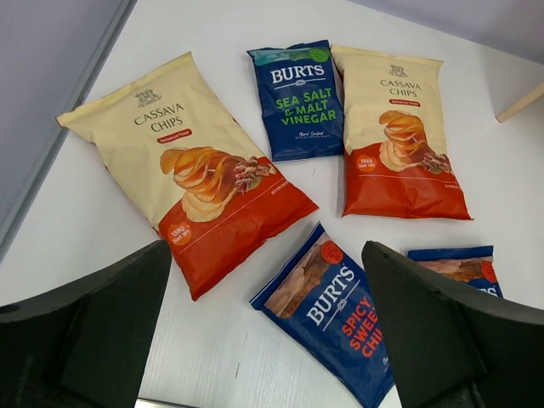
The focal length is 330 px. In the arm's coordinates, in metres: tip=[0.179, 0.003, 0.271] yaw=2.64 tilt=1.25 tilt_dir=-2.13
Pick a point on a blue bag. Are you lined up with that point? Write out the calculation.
Blue bag: pixel (303, 114)
Going straight down, the gripper lands at: (229, 305)
Offset right in the picture ~ 0.091 m
Offset up in the picture ~ 0.272 m
Picture right, in the arm's axes = (cos(yaw), sin(yaw)) = (cos(2.64), sin(2.64)) = (-0.877, 0.481)
Picture up, in the arm's axes = (-sin(yaw), cos(yaw)) = (-0.481, -0.877)
Move = offset right * picture right + offset up * picture up = 0.091 * (-0.877, 0.481) + 0.272 * (-0.481, -0.877) = (-0.211, -0.195) m
New position = tip + move = (0.179, 0.003) + (-0.211, -0.195) = (-0.032, -0.192) m
Distance to move = sqrt((-0.211)**2 + (-0.195)**2) = 0.287 m
Lined up (within 0.02 m)? 0.287 >= 0.02, so no
